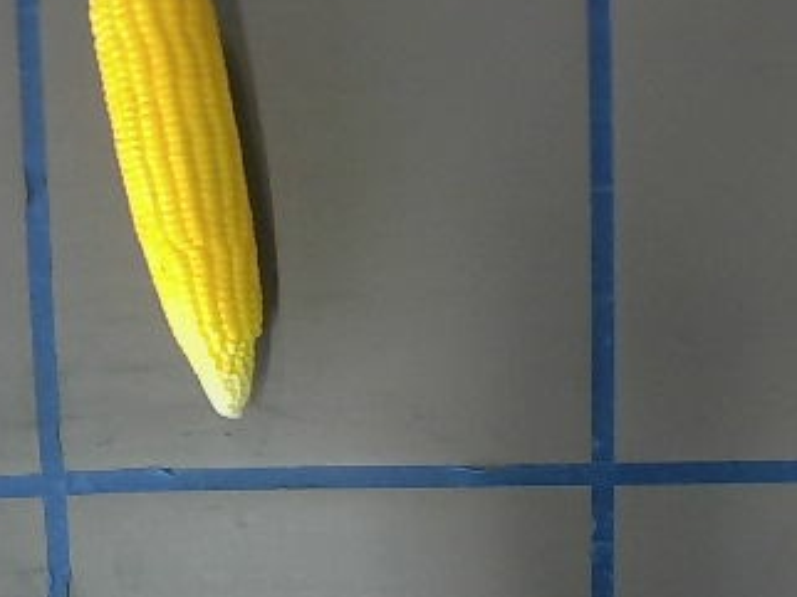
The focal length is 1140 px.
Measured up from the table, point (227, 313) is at 3.7 cm.
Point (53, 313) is 0.0 cm above the table.
